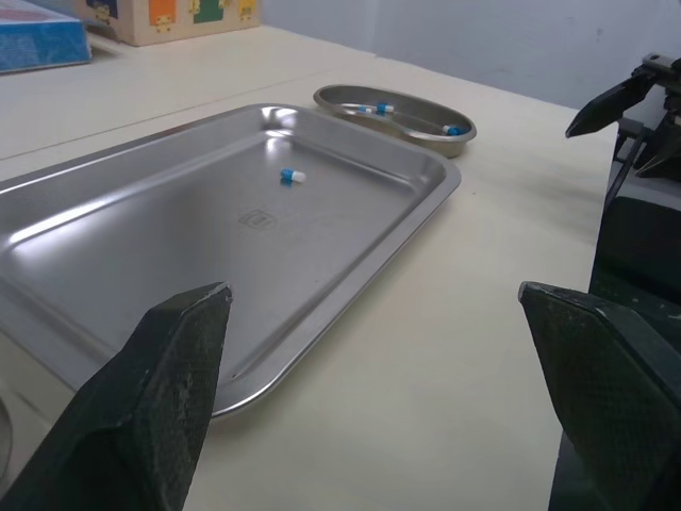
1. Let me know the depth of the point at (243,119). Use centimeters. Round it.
38 cm
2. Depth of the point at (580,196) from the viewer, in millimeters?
390 mm
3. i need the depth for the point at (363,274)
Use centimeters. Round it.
22 cm
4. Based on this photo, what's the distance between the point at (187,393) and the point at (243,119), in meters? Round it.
0.34 m
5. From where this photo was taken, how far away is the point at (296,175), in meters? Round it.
0.33 m
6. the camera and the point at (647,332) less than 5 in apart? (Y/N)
Y
